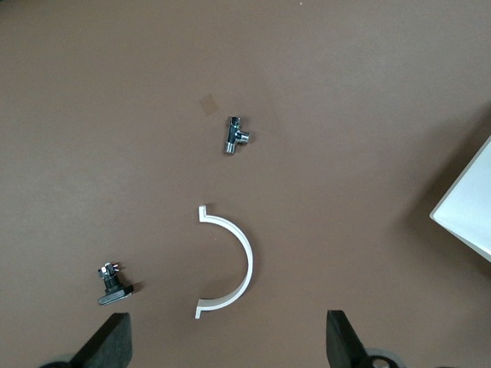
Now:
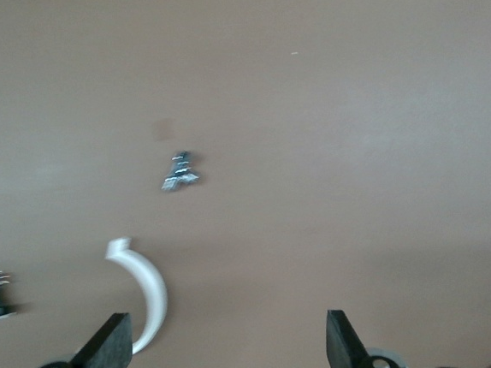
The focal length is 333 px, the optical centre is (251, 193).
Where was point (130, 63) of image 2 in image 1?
[163, 57]
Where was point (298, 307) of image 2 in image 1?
[364, 220]
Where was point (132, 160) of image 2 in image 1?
[190, 139]
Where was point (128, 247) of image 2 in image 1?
[207, 214]
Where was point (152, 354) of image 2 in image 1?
[254, 294]
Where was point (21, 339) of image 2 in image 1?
[145, 312]
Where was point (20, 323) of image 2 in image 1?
[139, 299]
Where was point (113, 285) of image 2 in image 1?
[205, 247]
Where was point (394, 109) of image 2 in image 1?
[401, 25]
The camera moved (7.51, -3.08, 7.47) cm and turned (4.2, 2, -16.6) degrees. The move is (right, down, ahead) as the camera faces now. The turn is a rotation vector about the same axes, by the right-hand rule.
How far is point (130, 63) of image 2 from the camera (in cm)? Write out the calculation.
Same point in image 1: (163, 57)
Lens distortion: small
Without the rotation = (163, 57) rotated by (-4.2, -2, 16.6) degrees = (192, 63)
Disparity in x = 192 - 130 = 62 px
Pixels from centre = 192 - 251 = -59 px
Depth = (focal length · move right - pixels from centre · move ahead) / disparity = (333 · 7.51 - (-59) · 7.47) / 62 = (2500.83 - (-440.73)) / 62 = 2941.56 / 62 = 47.4 cm
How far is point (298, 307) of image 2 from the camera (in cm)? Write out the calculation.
Same point in image 1: (364, 220)
Lens distortion: small
Without the rotation = (364, 220) rotated by (-4.2, -2, 16.6) degrees = (337, 274)
Disparity in x = 337 - 298 = 39 px
Pixels from centre = 337 - 251 = 86 px
Depth = (focal length · move right - pixels from centre · move ahead) / disparity = (333 · 7.51 - 86 · 7.47) / 39 = (2500.83 - 642.42) / 39 = 1858.41 / 39 = 47.7 cm
